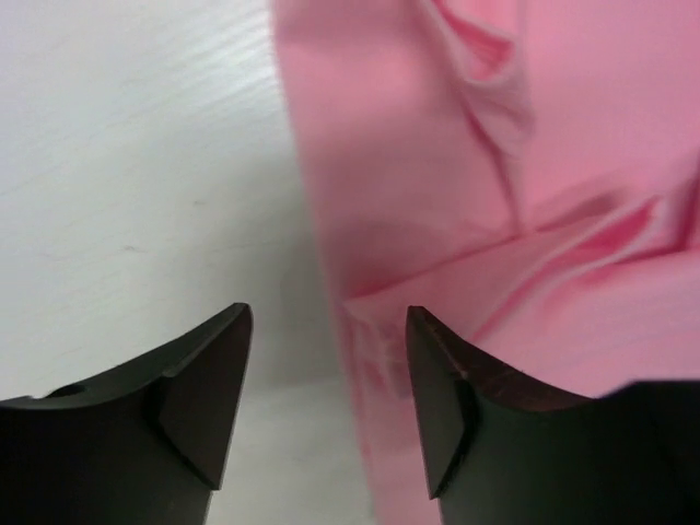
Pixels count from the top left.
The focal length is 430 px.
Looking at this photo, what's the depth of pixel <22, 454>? 5.0 centimeters.
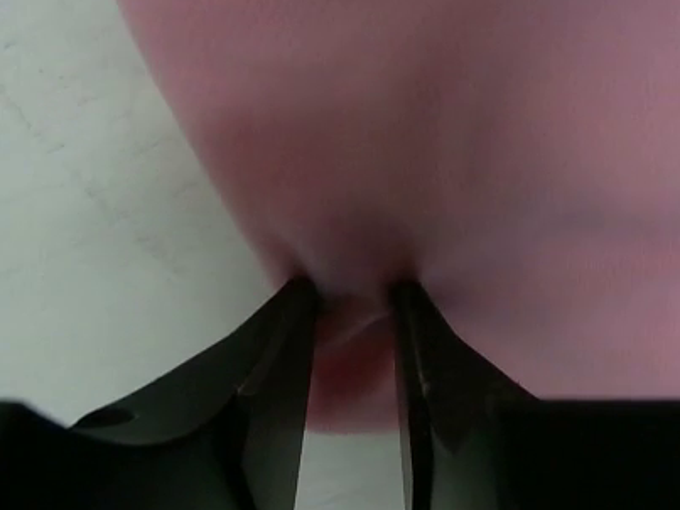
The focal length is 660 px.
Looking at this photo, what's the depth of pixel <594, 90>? 11.3 centimeters.
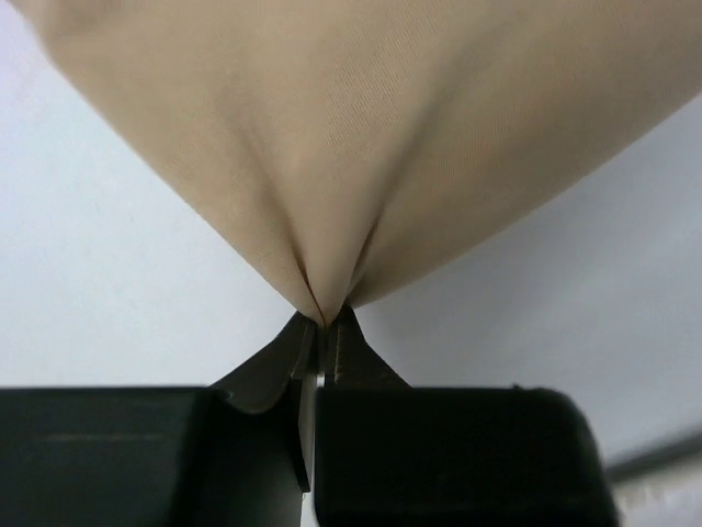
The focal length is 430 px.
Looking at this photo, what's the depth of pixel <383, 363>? 9.2 centimeters.
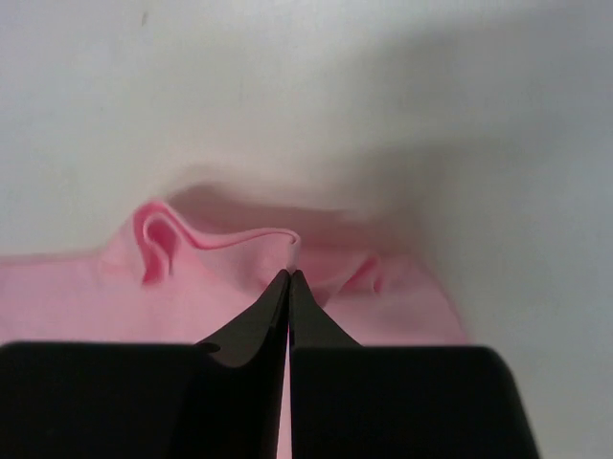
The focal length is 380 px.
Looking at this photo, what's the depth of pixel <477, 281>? 19.0 centimeters.
